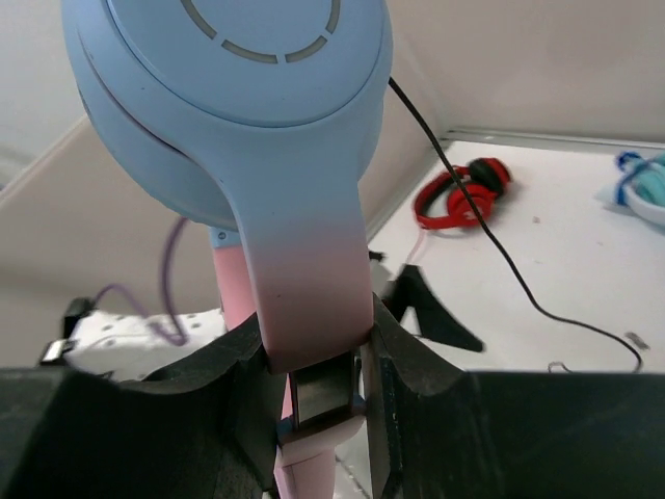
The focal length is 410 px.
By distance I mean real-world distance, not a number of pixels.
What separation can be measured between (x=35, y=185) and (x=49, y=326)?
0.825ft

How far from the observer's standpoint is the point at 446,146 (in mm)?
1040

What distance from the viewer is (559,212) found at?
2.300ft

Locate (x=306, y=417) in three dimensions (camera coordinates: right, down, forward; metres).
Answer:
(-0.010, 0.047, 0.113)

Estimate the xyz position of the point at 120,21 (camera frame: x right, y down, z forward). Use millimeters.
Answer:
(-45, -46, 83)

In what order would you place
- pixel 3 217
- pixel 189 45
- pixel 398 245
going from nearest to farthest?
1. pixel 189 45
2. pixel 3 217
3. pixel 398 245

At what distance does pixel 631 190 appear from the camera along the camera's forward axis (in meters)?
0.59

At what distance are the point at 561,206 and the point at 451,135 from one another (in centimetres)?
42.1

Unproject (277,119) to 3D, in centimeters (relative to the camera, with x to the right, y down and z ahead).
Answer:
(-1.4, -2.9, 9.2)

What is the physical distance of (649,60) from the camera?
598mm

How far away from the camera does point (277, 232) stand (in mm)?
93

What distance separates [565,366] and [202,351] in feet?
1.90

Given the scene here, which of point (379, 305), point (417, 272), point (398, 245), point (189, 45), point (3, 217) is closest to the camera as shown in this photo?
point (189, 45)

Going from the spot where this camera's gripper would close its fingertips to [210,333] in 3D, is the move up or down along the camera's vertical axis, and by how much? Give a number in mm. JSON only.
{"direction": "down", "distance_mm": 81}

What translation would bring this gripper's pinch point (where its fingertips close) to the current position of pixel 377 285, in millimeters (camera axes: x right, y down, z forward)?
(41, 19, 251)

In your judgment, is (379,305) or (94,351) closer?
(379,305)

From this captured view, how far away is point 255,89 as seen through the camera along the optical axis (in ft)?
0.30

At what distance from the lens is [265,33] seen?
3.67 inches

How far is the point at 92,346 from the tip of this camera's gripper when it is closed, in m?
0.42

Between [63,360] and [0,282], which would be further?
[0,282]

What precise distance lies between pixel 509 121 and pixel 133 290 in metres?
0.87

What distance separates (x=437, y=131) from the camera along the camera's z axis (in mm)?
1075

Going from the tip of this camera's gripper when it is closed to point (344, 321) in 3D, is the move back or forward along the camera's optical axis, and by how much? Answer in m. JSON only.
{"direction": "back", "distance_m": 0.049}

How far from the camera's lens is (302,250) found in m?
0.10

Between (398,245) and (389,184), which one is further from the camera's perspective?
(389,184)

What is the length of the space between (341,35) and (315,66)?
0.01m

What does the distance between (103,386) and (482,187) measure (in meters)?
0.77
